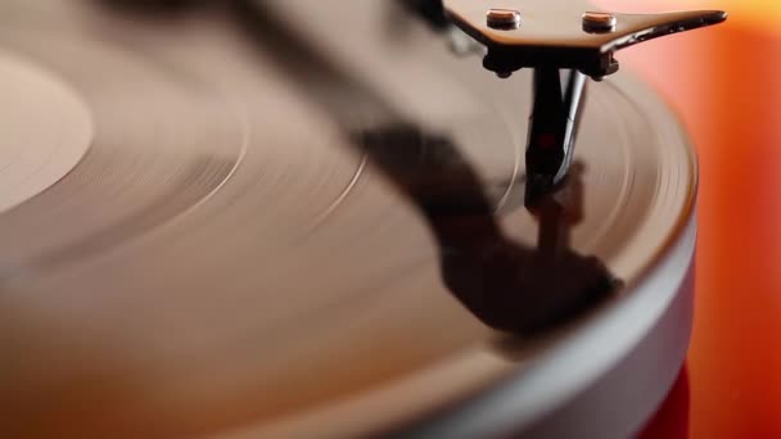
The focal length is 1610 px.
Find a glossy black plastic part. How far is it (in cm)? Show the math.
Pixel: (552, 130)
Opposite edges: (533, 204), (565, 72)
Size in the image = sqrt((565 - 533)^2 + (204 - 72)^2) = 136 px
Real size: about 1.8 cm
Depth = focal length * real size / size in the image = 1610 * 1.8 / 136 = 21.3 cm
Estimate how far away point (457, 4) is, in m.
0.22
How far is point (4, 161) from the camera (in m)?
0.24
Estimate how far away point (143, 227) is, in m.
0.21
